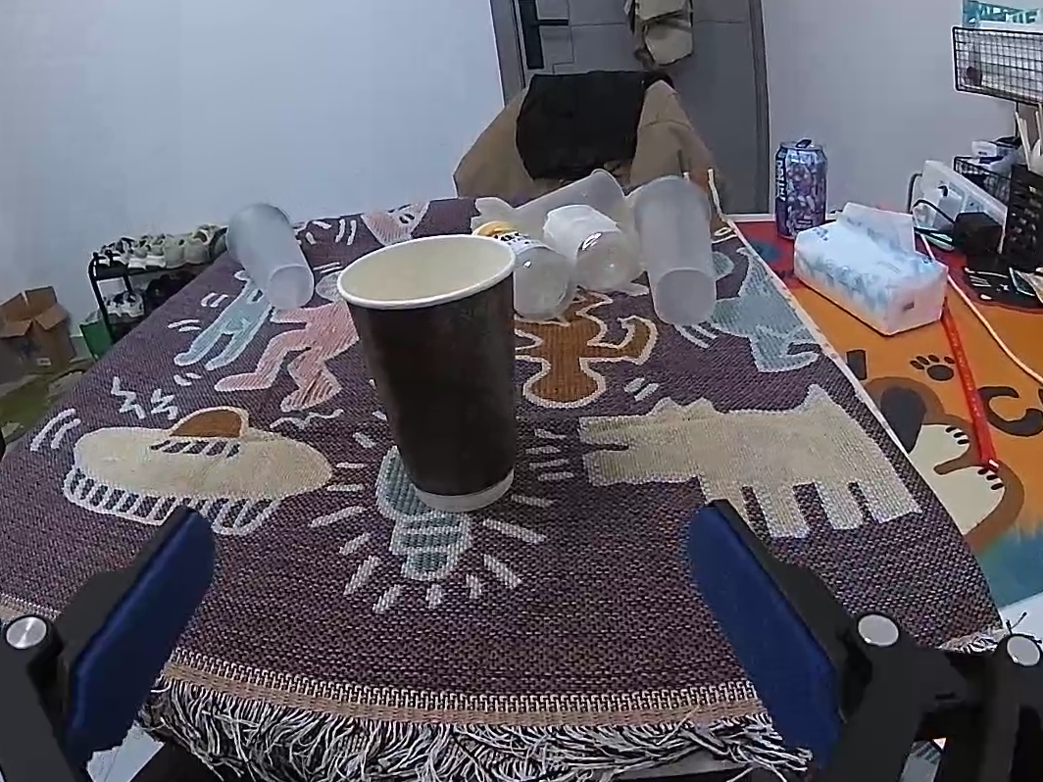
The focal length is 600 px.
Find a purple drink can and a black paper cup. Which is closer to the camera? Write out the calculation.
Purple drink can: at (800, 164), depth ~ 58.9 cm
Black paper cup: at (429, 301), depth ~ 25.9 cm
Comparison: 25.9 < 58.9
Answer: black paper cup
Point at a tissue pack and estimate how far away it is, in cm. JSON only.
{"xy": [892, 287], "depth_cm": 40.1}
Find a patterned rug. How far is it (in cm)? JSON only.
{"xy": [375, 646], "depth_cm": 25.4}
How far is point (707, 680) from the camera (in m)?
0.206
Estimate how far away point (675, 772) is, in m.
0.176
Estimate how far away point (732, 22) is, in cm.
164.6
